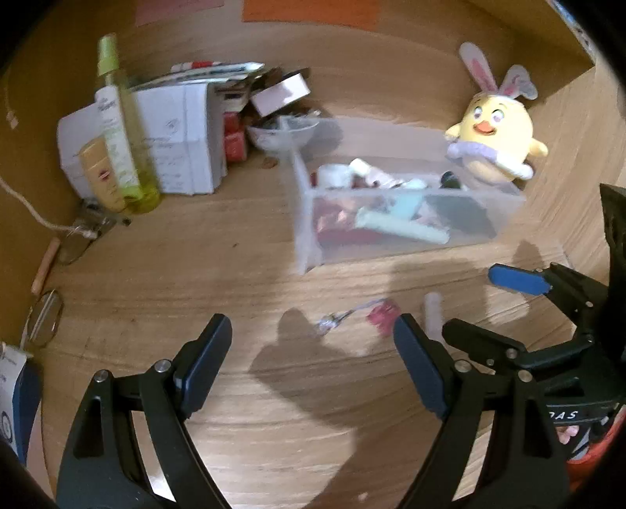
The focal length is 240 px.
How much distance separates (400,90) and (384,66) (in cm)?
5.4

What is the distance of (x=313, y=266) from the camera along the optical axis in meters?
0.201

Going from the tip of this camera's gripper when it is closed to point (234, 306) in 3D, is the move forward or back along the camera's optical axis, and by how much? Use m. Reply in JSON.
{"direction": "forward", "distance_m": 0.040}

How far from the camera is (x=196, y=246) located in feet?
0.679

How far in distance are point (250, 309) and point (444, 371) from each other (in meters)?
0.139

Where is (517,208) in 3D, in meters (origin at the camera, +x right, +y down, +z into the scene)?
(0.237, -0.053, 0.201)

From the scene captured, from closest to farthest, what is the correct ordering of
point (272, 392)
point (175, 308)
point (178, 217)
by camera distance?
point (272, 392) → point (175, 308) → point (178, 217)

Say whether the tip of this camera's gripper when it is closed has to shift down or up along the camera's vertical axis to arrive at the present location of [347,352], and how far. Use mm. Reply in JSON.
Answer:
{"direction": "down", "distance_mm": 33}

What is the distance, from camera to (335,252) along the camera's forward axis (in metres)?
0.191

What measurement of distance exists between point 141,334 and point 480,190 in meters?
0.406

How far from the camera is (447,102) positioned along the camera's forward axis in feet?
1.154

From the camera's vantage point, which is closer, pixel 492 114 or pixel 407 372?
pixel 407 372

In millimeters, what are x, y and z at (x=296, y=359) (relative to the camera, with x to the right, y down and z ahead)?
(-11, 70, 148)

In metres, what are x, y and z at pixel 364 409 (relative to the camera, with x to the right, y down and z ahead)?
(0.032, 0.098, 0.126)

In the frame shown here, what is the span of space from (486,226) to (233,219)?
10.77 inches

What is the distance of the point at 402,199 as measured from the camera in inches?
6.23

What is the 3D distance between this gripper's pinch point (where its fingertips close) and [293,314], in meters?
0.044

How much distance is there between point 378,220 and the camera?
6.74 inches

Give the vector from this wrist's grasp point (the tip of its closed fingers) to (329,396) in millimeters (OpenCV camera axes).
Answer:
(11, 55, 1)

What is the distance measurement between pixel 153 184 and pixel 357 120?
257 millimetres

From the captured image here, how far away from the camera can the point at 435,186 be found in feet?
1.037

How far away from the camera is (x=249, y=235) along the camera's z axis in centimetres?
22.1

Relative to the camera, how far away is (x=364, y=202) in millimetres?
152

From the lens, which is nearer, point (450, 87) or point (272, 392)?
point (272, 392)

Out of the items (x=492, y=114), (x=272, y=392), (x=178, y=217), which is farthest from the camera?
(x=492, y=114)

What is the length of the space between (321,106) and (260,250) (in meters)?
0.286
